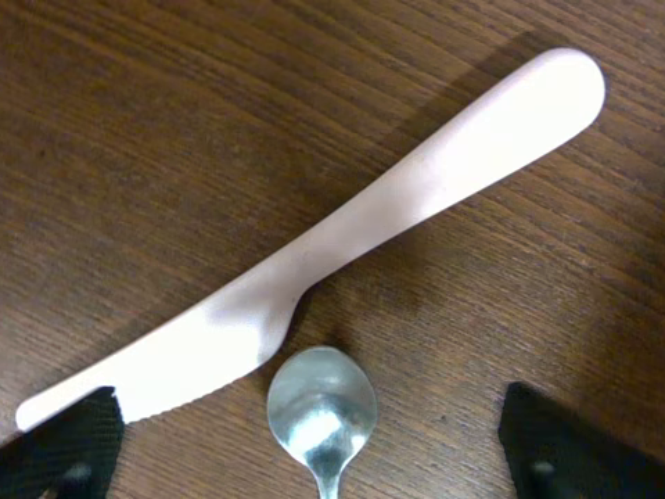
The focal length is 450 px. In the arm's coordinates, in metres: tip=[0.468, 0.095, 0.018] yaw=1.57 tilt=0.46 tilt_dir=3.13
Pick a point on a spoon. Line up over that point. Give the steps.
Spoon: pixel (320, 397)
Going straight down, the gripper lands at: (311, 391)
Error right in the image ≈ 0.002 m
Error up in the image ≈ -0.001 m
Image right, in the arm's axes = (cos(yaw), sin(yaw)) = (cos(1.57), sin(1.57)) = (0.001, 1.000)
Image up, in the arm's axes = (-sin(yaw), cos(yaw)) = (-1.000, 0.001)
Move = error right · image right + error up · image up = 0.002 · (0.001, 1.000) + (-0.001) · (-1.000, 0.001) = (0.001, 0.002) m
Goal = tip + move = (0.468, 0.095) + (0.001, 0.002) = (0.469, 0.097) m
Distance to move = √(0.001² + 0.002²) = 0.002 m
Lined up before the move (within 0.02 m)? 0.002 < 0.02, so yes
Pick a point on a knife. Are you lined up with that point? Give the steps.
Knife: pixel (536, 110)
Going straight down, the gripper lands at: (311, 391)
Error right in the image ≈ 0.058 m
Error up in the image ≈ 0.071 m
Image right, in the arm's axes = (cos(yaw), sin(yaw)) = (cos(1.57), sin(1.57)) = (0.001, 1.000)
Image up, in the arm's axes = (-sin(yaw), cos(yaw)) = (-1.000, 0.001)
Move = error right · image right + error up · image up = 0.058 · (0.001, 1.000) + 0.071 · (-1.000, 0.001) = (-0.071, 0.058) m
Goal = tip + move = (0.468, 0.095) + (-0.071, 0.058) = (0.397, 0.153) m
Distance to move = √((-0.071)² + 0.058²) = 0.092 m
Lined up (within 0.02 m)? 0.092 ≥ 0.02, so no
